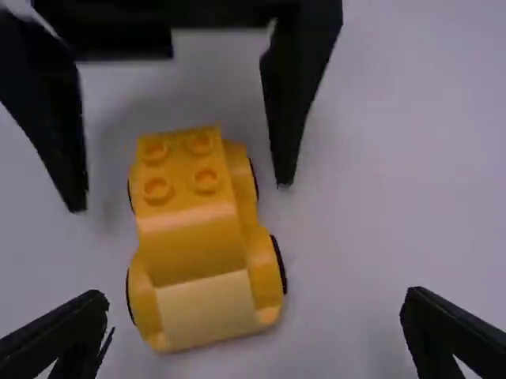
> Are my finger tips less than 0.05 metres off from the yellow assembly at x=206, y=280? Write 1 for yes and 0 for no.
1
